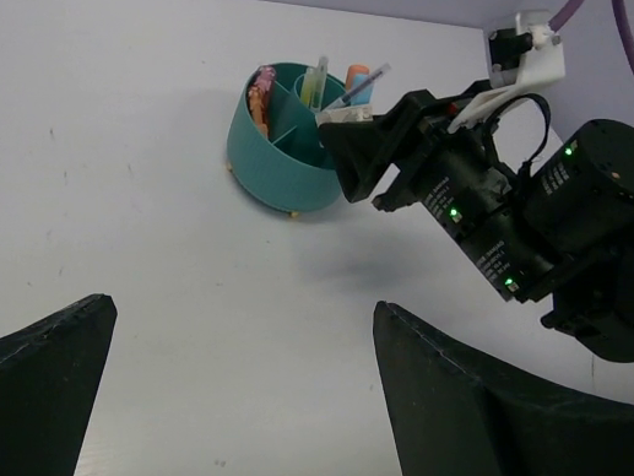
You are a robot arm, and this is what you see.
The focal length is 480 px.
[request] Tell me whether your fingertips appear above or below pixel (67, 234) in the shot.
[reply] In the shot, the fingertips are below pixel (67, 234).
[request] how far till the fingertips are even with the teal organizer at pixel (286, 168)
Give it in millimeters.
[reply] Roughly 272 mm ahead of the tips.
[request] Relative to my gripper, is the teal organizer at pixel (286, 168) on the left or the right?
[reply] Right, as far as I can tell.
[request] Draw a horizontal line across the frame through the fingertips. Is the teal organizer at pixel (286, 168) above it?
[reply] Yes.
